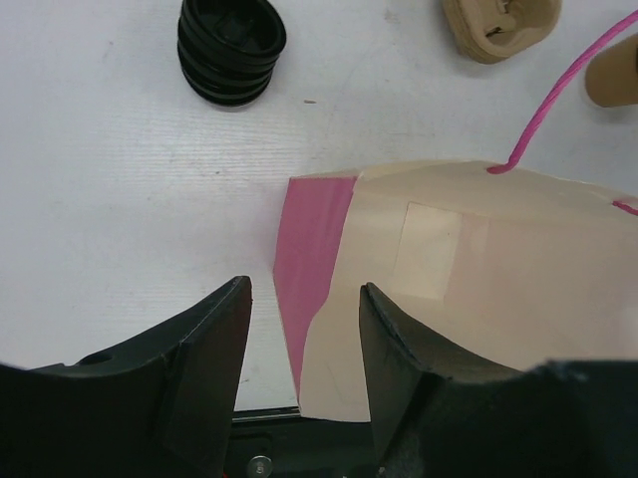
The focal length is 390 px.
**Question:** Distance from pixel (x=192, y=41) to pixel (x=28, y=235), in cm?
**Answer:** 25.5 cm

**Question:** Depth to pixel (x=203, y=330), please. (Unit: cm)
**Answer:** 9.4 cm

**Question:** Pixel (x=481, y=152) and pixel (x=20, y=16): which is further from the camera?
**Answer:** pixel (x=481, y=152)

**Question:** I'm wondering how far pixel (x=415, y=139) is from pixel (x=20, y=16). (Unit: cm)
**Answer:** 40.9 cm

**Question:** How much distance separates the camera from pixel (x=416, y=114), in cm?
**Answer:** 44.1 cm

